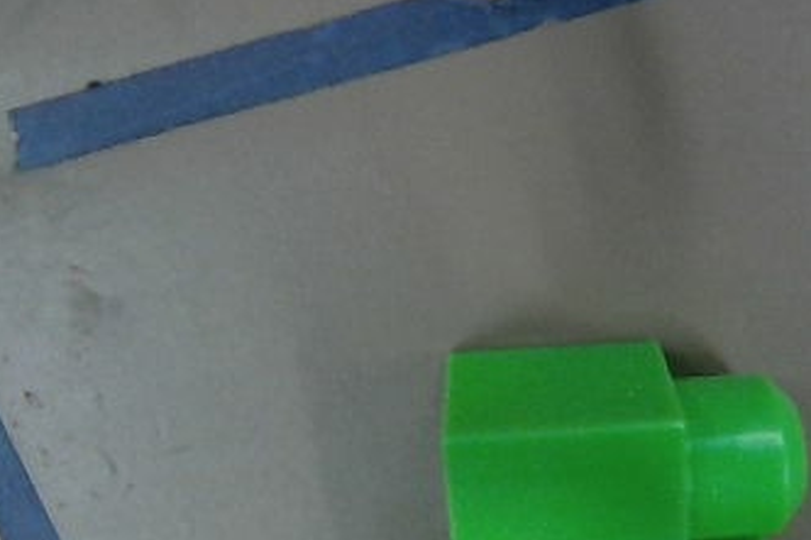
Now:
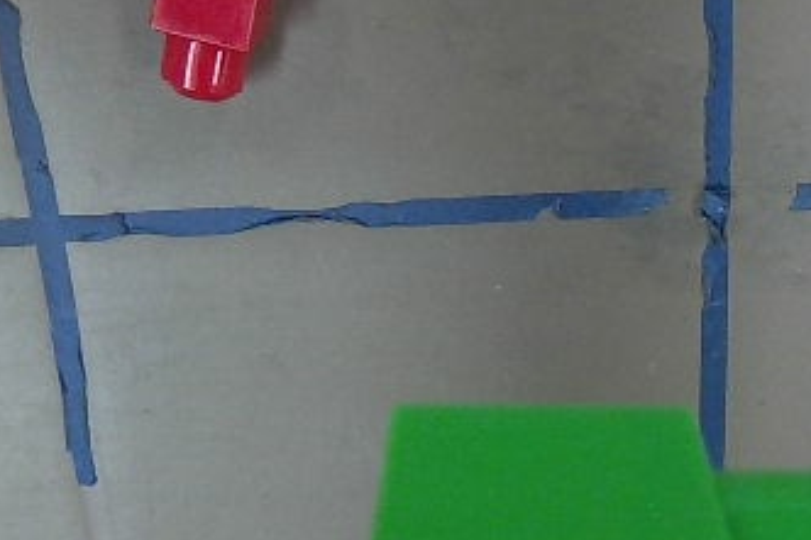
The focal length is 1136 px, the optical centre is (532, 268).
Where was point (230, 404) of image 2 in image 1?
out of view
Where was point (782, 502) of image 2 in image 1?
moved
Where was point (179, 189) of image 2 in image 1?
out of view
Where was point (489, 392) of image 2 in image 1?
out of view
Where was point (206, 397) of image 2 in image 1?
out of view
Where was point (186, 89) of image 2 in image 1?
out of view
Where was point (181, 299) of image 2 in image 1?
out of view
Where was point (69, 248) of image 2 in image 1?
out of view
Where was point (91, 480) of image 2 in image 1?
out of view
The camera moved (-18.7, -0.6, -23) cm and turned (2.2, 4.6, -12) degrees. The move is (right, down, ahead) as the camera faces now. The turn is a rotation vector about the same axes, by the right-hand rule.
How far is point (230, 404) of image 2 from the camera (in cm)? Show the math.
In image 1: out of view, so can't triangulate
Depth by eye ≈ 42.7 cm
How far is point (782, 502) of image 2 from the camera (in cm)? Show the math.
In image 1: it moved, so can't triangulate
Depth by eye ≈ 13.1 cm
